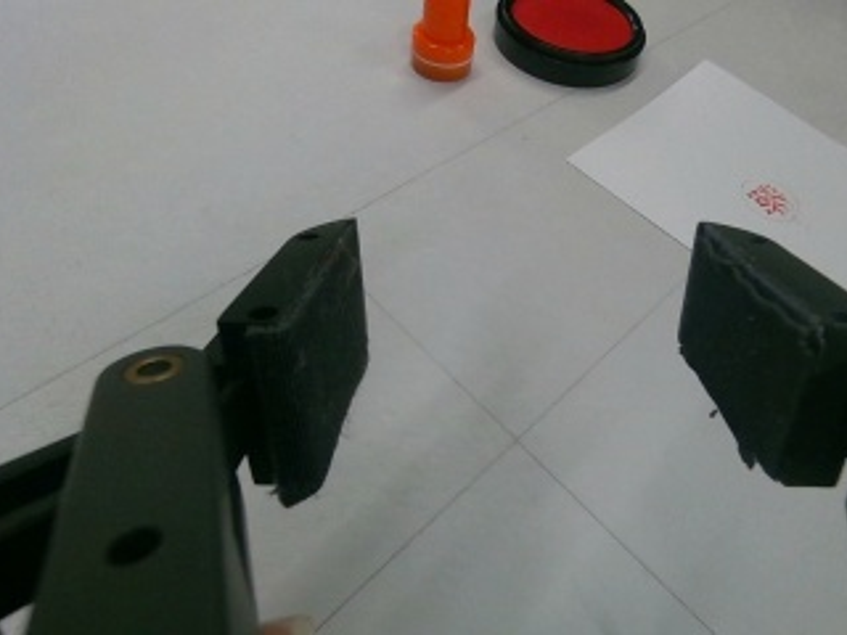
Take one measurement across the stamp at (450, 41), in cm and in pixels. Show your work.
True span ≈ 2.6 cm
Edges: (411, 41), (475, 41)
Apparent span = 475 − 411 = 64 px
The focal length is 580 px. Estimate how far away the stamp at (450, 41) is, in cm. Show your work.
Depth = focal length × true span ÷ apparent span = 580 × 2.6 ÷ 64 = 23.6 cm
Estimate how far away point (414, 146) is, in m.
0.213
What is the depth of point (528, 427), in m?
0.157
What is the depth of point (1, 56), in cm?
20.8
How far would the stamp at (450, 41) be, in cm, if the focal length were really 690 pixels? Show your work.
Depth = focal length × true span ÷ apparent span = 690 × 2.6 ÷ 64 = 28.0 cm
